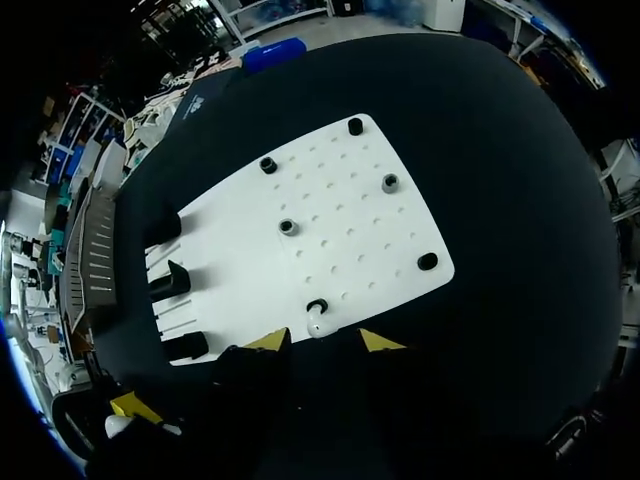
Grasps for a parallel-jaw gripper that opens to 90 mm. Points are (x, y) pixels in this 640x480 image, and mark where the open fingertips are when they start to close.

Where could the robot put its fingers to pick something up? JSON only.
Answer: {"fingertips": [[174, 257], [178, 316]]}

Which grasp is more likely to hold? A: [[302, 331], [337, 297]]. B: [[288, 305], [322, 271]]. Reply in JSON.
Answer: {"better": "A", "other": "misses"}

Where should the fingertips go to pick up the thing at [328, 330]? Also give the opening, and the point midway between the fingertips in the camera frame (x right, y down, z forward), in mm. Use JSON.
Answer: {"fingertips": [[296, 322], [345, 312]], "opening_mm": 36, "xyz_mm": [-2, 46, 140]}

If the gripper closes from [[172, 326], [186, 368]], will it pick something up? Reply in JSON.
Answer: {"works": true}

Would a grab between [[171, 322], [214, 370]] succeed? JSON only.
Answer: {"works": true}

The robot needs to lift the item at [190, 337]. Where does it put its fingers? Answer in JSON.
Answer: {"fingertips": [[184, 323], [201, 367]]}

